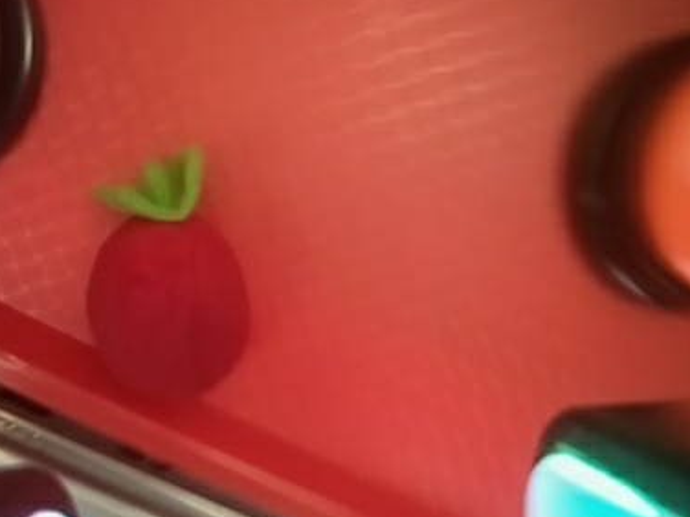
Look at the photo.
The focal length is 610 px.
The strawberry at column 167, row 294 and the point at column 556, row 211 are 12.2 centimetres apart.
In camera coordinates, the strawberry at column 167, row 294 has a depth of 14.8 centimetres.
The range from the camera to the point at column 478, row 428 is 20.1 centimetres.
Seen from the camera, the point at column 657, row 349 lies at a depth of 20.5 centimetres.
